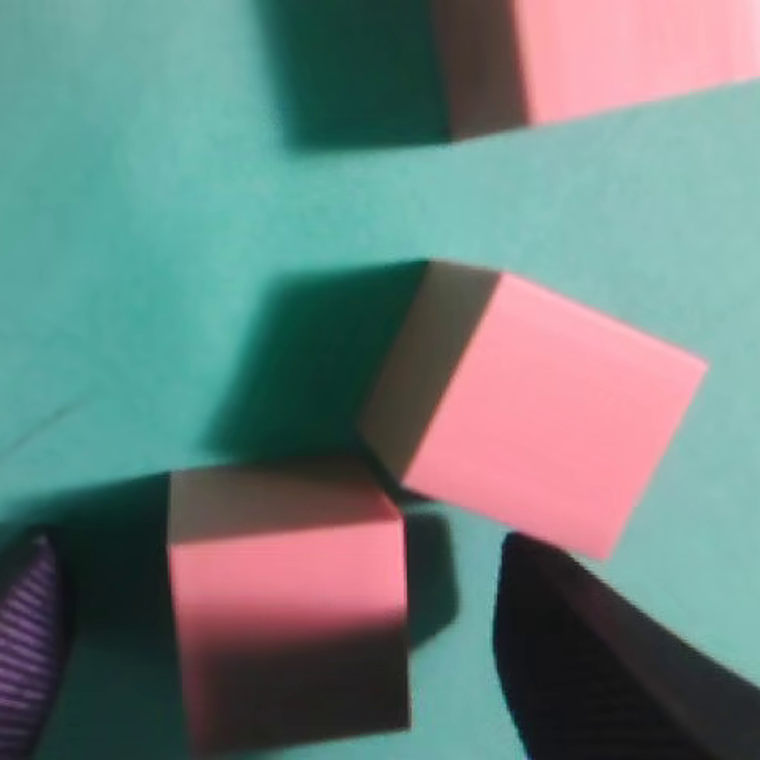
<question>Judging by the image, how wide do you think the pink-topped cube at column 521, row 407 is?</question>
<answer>approximately 3.9cm</answer>
